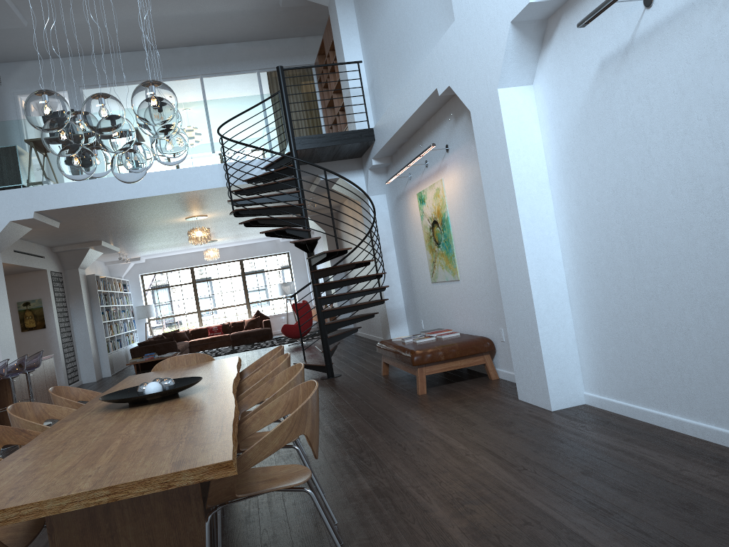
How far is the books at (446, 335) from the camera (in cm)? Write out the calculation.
Opposite edges: (436, 337), (460, 333)
Actual span ≈ 27.6 cm
Span in the image = √((460 - 436)² + (337 - 333)²) = 24 px
Focal length ≈ 630 px
Distance from the camera = focal length · actual span / span in the image = 630 · 27.6 / 24 = 724.5 cm
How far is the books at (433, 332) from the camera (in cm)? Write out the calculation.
Opposite edges: (421, 333), (447, 329)
Actual span ≈ 32.8 cm
Span in the image = √((447 - 421)² + (333 - 329)²) = 26 px
Distance from the camera = focal length · actual span / span in the image = 630 · 32.8 / 26 = 794.8 cm
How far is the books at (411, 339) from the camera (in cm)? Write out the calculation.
Opposite edges: (401, 340), (423, 336)
Actual span ≈ 25.8 cm
Span in the image = √((423 - 401)² + (340 - 336)²) = 22 px
Distance from the camera = focal length · actual span / span in the image = 630 · 25.8 / 22 = 738.8 cm
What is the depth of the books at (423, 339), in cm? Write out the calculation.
Opposite edges: (413, 341), (435, 337)
Actual span ≈ 26.0 cm
Span in the image = √((435 - 413)² + (341 - 337)²) = 22 px
Distance from the camera = focal length · actual span / span in the image = 630 · 26.0 / 22 = 744.5 cm
